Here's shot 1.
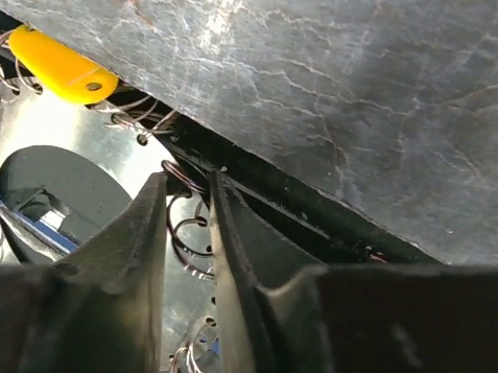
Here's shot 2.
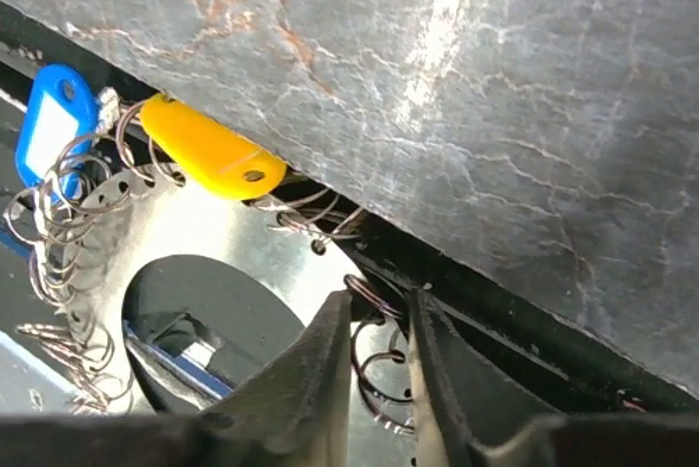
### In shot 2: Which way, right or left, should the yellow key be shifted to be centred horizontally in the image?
right

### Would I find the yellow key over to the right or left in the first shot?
left

